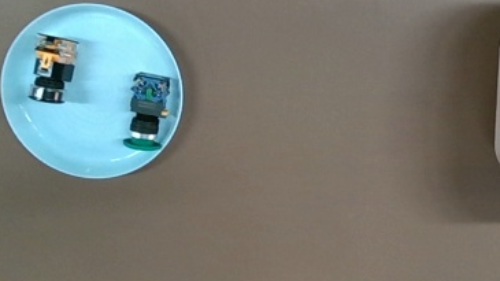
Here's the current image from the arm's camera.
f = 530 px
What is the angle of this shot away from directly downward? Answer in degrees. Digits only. 15
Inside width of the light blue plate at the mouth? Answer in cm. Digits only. 17
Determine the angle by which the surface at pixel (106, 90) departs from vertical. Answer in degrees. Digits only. 89
